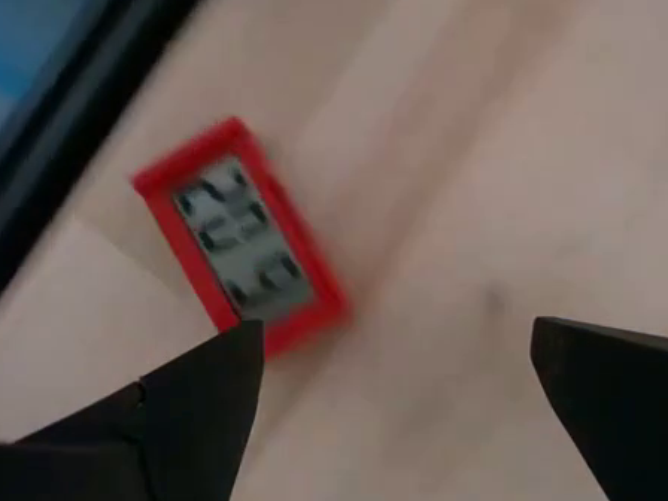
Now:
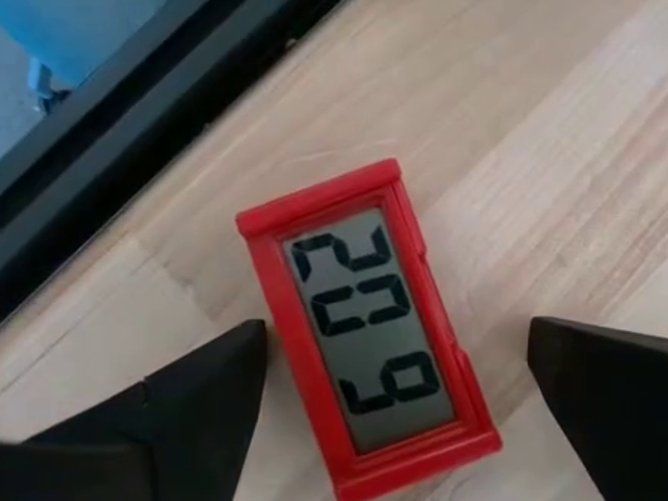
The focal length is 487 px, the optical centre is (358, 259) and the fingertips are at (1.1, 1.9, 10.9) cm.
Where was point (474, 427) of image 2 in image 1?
[329, 301]
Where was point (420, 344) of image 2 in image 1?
[281, 248]
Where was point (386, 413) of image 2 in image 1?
[268, 302]
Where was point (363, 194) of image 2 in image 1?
[219, 146]
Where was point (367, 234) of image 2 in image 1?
[229, 175]
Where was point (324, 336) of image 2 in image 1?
[211, 255]
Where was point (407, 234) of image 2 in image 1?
[256, 170]
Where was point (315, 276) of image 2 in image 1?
[196, 211]
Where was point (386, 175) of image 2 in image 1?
[231, 130]
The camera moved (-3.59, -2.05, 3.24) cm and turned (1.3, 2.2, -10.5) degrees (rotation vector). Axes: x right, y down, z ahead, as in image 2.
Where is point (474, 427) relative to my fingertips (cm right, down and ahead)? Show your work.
Match in image 1: (329, 301)
Lens distortion: small
With the camera's turn undone = (329, 301) rotated by (-1.3, -2.2, 10.5) degrees = (302, 305)
Shift in x = 302 - 474 = -172 px
Pixels from centre = 302 - 358 = -56 px
Depth = (focal length · move right - pixels from centre · move ahead) / shift = (487 · (-3.59) - (-56) · 3.24) / (-172) = (-1748.33 - (-181.44)) / (-172) = -1566.89 / (-172) = 9.1 cm
Right of the camera = (x - centre x) · depth / focal length = (474 - 358) · 9.1 / 487 = 2.2 cm
Down from the camera = (y - centre y) · depth / focal length = (427 - 259) · 9.1 / 487 = 3.1 cm
From the fingertips = (right, down, depth) - fingertips = (2.2, 3.1, 9.1) - (1.1, 1.9, 10.9) = (1.1, 1.2, -1.8) cm
If I closed now, would that point be between the fingertips? yes
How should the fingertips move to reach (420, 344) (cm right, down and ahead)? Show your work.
Match in image 1: (281, 248)
Lens distortion: small
With the camera's turn undone = (281, 248) rotated by (-1.3, -2.2, 10.5) degrees = (264, 243)
Shift in x = 264 - 420 = -156 px
Pixels from centre = 264 - 358 = -94 px
Depth = (focal length · move right - pixels from centre · move ahead) / shift = (487 · (-3.59) - (-94) · 3.24) / (-156) = (-1748.33 - (-304.56)) / (-156) = -1443.77 / (-156) = 9.3 cm
Right of the camera = (x - centre x) · depth / focal length = (420 - 358) · 9.3 / 487 = 1.2 cm
Down from the camera = (y - centre y) · depth / focal length = (344 - 259) · 9.3 / 487 = 1.6 cm
From the fingertips = (right, down, depth) - fingertips = (1.2, 1.6, 9.3) - (1.1, 1.9, 10.9) = (0.1, -0.3, -1.6) cm
If I closed now, would that point be between the fingertips? yes
